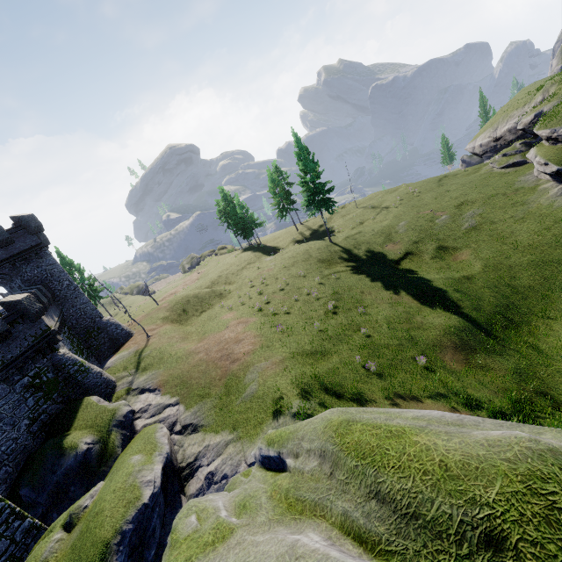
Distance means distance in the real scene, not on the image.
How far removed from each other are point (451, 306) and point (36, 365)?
3178 centimetres

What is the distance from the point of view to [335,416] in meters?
3.80

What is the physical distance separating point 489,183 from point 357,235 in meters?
17.0

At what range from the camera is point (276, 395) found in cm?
1530

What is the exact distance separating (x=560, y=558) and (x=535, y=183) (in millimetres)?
40538

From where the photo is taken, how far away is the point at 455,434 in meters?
2.36

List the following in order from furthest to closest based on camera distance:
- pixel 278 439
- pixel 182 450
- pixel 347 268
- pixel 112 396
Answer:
pixel 347 268 → pixel 112 396 → pixel 182 450 → pixel 278 439

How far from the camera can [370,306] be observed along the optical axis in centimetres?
2516

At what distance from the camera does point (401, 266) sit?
30688mm

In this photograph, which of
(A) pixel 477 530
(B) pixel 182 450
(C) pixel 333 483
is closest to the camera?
(A) pixel 477 530

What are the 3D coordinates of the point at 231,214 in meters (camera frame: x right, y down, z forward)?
(-10.57, -14.13, 59.88)

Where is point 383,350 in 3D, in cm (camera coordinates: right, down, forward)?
(704, 480, 1933)

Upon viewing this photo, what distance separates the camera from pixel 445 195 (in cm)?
3850

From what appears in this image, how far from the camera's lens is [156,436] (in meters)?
16.6

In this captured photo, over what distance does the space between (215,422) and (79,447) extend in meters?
8.63

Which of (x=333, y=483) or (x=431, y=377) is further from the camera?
(x=431, y=377)

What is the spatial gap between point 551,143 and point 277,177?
37.0m

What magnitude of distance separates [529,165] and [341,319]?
33083 mm

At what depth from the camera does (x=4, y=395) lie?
59.7 ft

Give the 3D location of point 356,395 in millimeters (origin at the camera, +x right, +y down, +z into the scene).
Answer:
(3983, 6079, 14906)

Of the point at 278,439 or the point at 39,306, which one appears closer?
the point at 278,439

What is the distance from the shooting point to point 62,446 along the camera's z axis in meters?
17.3
